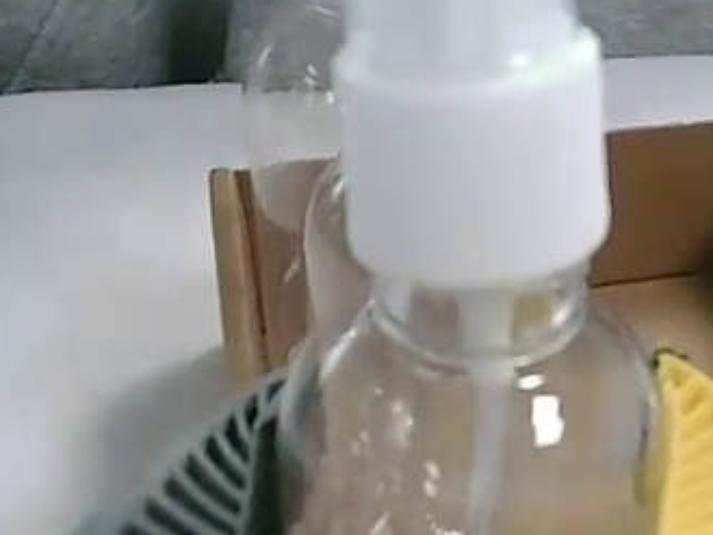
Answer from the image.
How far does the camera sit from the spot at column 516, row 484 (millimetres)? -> 93 mm
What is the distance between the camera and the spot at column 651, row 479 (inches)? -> 3.9 in
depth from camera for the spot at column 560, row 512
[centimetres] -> 9.4 cm
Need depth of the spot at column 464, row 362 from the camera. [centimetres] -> 9.2 cm
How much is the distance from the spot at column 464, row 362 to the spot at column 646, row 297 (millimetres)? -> 179 mm
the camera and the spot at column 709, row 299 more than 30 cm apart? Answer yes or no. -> no
